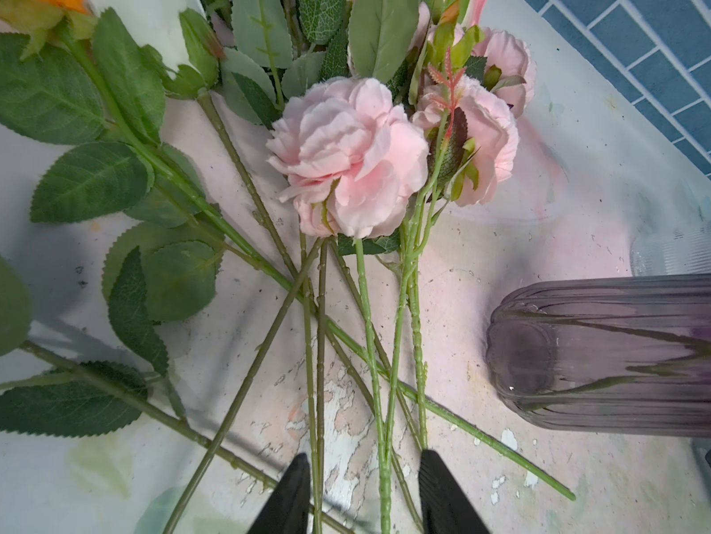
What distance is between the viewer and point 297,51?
180mm

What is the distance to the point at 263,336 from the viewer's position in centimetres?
16.8

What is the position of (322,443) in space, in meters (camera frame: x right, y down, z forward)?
(-0.018, 0.093, 0.164)

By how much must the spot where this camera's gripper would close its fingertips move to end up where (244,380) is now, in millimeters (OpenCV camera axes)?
(-60, -1, 61)

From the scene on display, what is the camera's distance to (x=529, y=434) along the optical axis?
0.232 m

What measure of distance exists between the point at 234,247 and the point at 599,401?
0.228 m

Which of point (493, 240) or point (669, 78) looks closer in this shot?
point (493, 240)

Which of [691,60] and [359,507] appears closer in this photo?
[359,507]

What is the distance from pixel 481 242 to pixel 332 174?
0.168 metres

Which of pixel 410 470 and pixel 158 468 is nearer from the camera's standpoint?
pixel 158 468

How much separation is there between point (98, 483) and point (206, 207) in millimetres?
127

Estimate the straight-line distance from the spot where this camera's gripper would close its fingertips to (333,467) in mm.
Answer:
93

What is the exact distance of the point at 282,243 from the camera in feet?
0.591

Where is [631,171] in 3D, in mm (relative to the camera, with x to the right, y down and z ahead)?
(374, -120, 398)

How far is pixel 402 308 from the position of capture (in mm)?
196

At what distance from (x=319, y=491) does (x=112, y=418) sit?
0.104 metres

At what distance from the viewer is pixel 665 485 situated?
29.6 cm

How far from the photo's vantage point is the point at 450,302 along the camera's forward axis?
0.743 ft

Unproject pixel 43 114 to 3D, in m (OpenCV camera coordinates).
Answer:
(-0.136, -0.062, 0.140)

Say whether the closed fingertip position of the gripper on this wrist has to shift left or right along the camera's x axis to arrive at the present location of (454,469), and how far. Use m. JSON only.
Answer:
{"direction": "right", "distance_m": 0.066}

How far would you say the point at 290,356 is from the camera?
171 millimetres

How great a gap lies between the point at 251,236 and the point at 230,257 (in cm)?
1.6

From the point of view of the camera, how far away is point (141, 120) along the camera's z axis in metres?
0.147

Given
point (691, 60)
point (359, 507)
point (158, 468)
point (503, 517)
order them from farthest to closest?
point (691, 60) > point (503, 517) > point (359, 507) > point (158, 468)

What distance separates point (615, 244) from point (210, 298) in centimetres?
42.7

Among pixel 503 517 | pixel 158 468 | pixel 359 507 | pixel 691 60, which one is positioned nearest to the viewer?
pixel 158 468

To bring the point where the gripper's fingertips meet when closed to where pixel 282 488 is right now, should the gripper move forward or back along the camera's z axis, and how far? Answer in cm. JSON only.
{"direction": "back", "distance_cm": 1.8}
